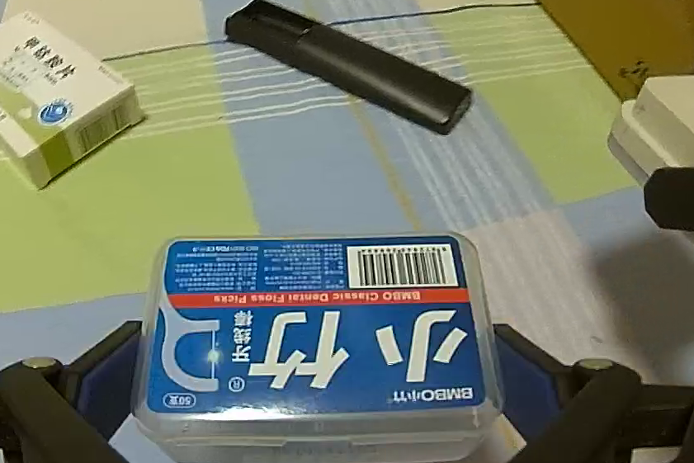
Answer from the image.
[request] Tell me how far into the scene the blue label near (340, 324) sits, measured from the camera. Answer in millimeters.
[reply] around 134 millimeters
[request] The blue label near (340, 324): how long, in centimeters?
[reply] around 7.2 centimeters
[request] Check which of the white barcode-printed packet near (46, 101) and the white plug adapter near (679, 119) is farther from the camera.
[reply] the white barcode-printed packet
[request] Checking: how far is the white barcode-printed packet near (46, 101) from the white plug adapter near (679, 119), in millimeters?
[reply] around 285 millimeters
